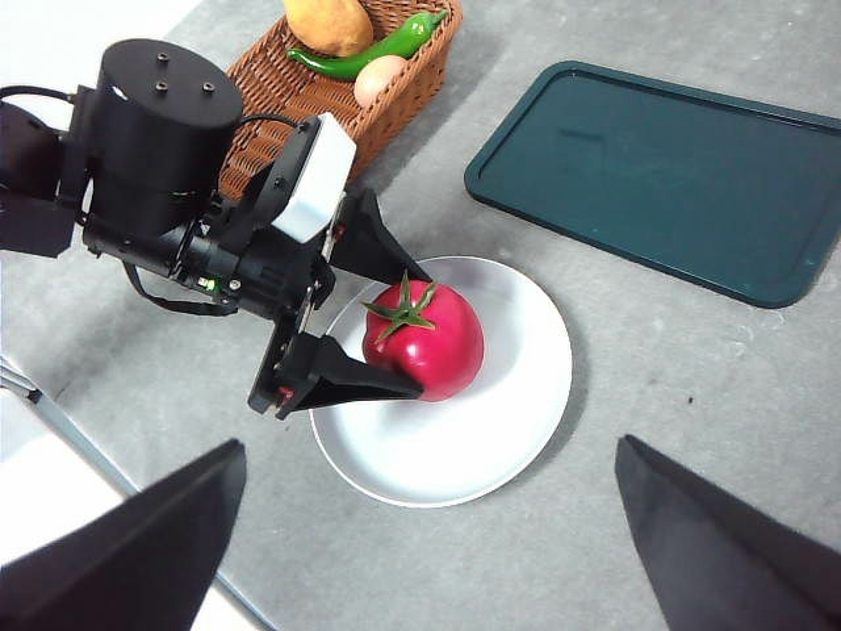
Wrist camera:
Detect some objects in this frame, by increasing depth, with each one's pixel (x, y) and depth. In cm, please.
1. white plate: [460, 448]; 38.4 cm
2. dark green tray: [740, 199]; 41.8 cm
3. brown egg: [375, 76]; 52.7 cm
4. green chili pepper: [419, 26]; 52.8 cm
5. yellow potato: [335, 28]; 56.1 cm
6. brown wicker basket: [270, 82]; 59.5 cm

